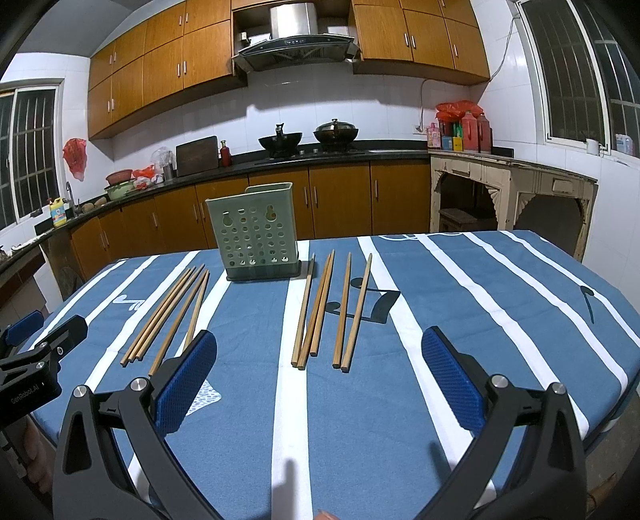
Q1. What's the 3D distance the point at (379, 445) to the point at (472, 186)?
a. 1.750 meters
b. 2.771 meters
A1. a

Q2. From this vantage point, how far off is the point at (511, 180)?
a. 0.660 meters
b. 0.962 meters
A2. a

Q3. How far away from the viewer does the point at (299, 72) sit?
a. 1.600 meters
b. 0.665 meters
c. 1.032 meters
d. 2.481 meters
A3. a

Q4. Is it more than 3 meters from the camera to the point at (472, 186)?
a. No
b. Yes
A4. a

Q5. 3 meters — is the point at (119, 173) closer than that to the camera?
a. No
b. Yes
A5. b

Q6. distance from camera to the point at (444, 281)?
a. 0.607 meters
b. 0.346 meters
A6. b

